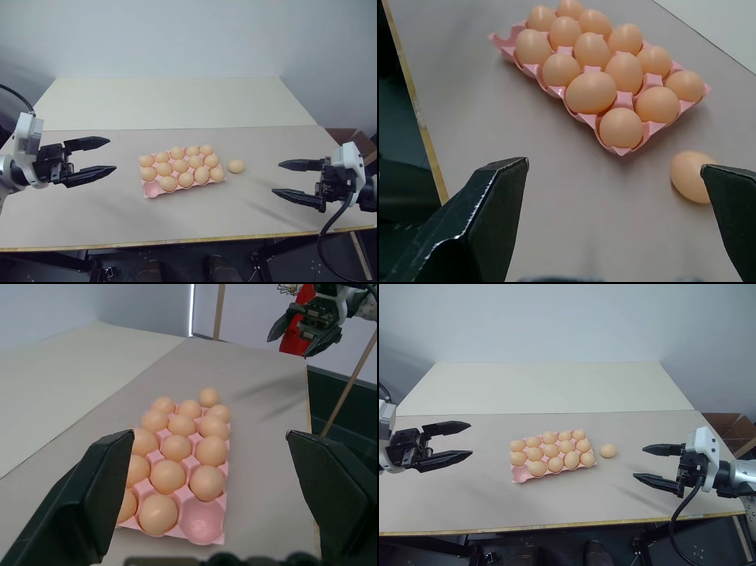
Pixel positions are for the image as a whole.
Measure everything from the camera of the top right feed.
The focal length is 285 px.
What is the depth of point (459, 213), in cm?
6.1
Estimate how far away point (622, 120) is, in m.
0.24
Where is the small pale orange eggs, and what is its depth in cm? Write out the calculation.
Pixel: (591, 91)
Opposite edges: (573, 111), (609, 75)
Span in pixels = √((609 − 573)² + (111 − 75)²) = 51 px
Physical span ≈ 4.7 cm
Depth = focal length × physical span ÷ span in pixels = 285 × 4.7 ÷ 51 = 26.3 cm
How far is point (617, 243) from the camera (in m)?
0.21
